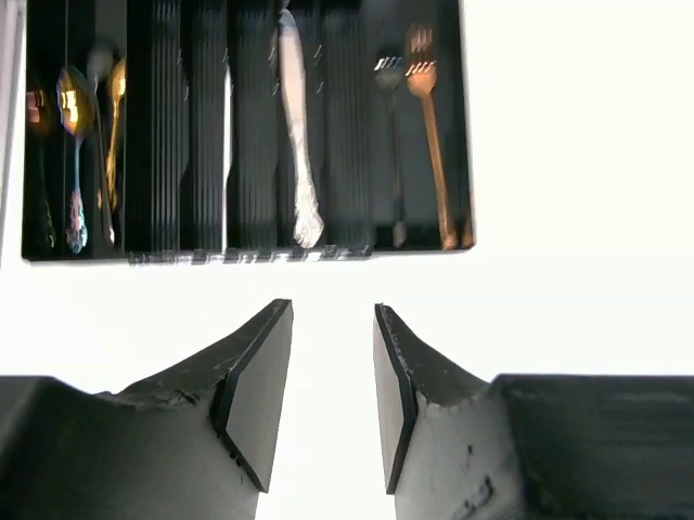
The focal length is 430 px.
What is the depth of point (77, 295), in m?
0.397
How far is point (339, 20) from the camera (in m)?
0.412
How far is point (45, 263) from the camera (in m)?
0.399
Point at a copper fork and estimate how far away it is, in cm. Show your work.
Pixel: (420, 73)
Endpoints: (415, 25), (442, 247)
Span in the image = sqrt((442 - 415)^2 + (247 - 25)^2) = 224 px
Real span: about 21.7 cm
Distance from the camera = focal length * real span / span in the image = 430 * 21.7 / 224 = 41.7 cm
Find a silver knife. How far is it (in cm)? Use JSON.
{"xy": [309, 222], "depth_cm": 39.4}
